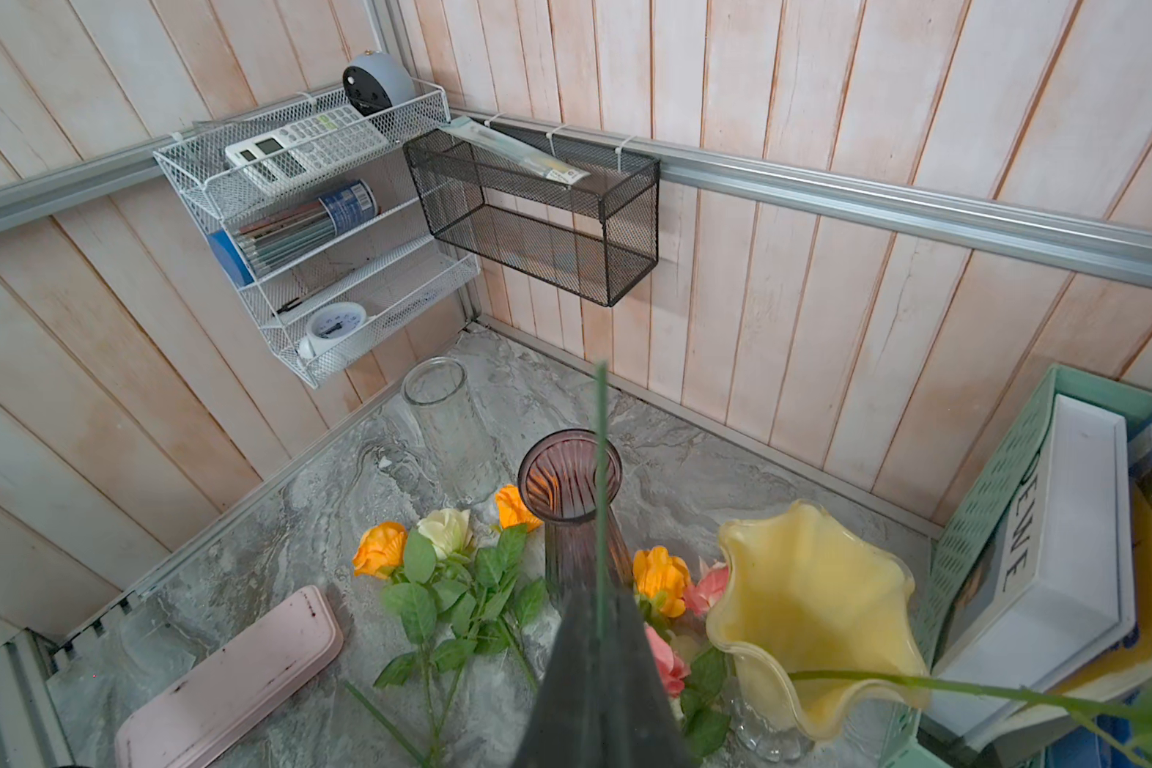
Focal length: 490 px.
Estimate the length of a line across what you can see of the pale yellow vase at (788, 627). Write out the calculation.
Real size ~ 14.8 cm
Opposite edges: (719, 647), (912, 592)
Size in pixels = sqrt((912 - 719)**2 + (647 - 592)**2) = 201 px
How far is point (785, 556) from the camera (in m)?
0.40
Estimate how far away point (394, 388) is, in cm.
88.7
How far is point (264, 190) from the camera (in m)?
0.54
